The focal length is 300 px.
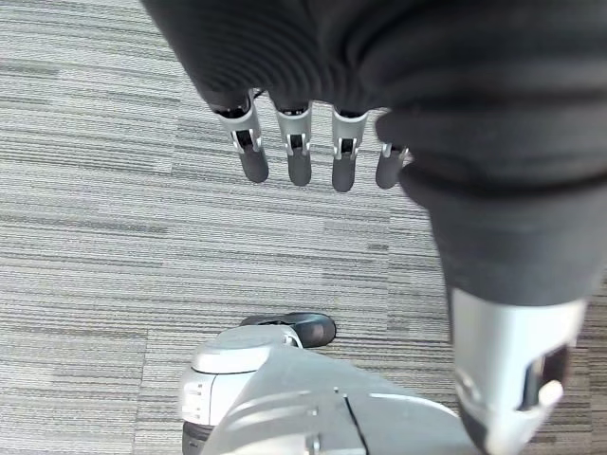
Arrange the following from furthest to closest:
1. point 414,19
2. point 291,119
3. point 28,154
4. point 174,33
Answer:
point 28,154 > point 291,119 > point 174,33 > point 414,19

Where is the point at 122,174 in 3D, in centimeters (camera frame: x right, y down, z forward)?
(-36.5, -13.6, 58.2)

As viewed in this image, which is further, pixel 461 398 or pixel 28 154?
pixel 28 154

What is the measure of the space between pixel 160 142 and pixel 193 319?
35.9 centimetres

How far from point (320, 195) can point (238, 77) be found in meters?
0.555

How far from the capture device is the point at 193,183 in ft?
1.954

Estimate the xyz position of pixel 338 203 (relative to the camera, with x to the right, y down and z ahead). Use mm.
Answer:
(59, -87, 624)

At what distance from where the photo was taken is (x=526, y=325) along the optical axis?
53 millimetres

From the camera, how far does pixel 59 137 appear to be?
1.892 feet

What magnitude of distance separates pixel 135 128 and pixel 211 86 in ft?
2.104

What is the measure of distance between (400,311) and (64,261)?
0.646 m

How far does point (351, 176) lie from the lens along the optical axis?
0.667 feet

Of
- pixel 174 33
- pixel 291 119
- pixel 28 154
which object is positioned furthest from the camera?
pixel 28 154

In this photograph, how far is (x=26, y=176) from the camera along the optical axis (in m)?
0.561

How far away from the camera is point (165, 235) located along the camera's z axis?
1.887 feet

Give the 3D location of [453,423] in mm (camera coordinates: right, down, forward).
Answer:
(42, 52, 87)

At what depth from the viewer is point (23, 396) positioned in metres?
0.515

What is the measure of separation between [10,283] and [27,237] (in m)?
0.088

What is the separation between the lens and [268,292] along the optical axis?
575mm

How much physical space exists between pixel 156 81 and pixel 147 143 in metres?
0.141

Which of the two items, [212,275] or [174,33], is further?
[212,275]

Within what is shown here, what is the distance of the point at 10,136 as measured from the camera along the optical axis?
0.566m

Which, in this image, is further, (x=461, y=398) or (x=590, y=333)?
(x=590, y=333)
